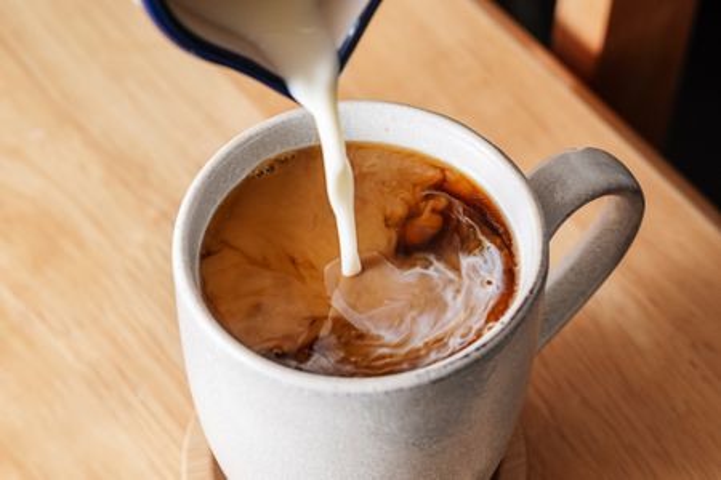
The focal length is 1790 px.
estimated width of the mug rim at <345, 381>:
8 centimetres
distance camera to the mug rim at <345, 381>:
39 centimetres
